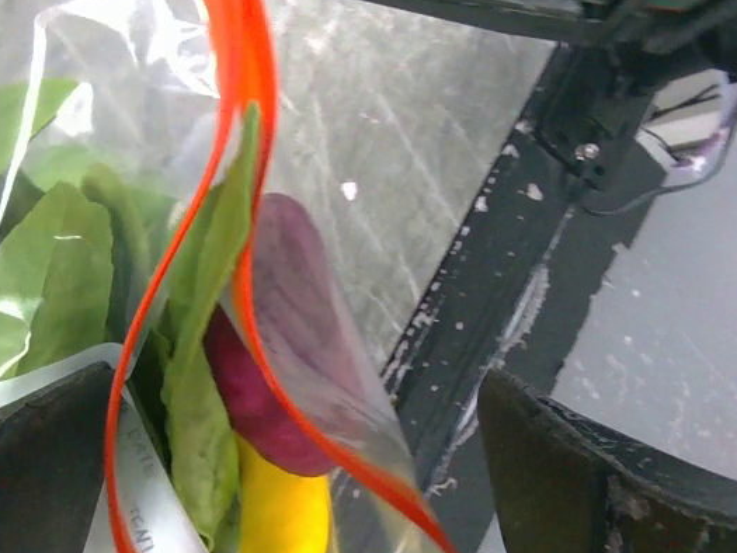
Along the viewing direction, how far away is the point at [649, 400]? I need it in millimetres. 448 millimetres
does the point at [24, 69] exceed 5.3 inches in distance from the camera yes
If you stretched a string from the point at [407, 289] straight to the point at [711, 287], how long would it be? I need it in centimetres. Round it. 26 centimetres
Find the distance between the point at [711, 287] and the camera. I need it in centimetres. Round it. 47 centimetres
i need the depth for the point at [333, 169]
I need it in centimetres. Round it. 34 centimetres
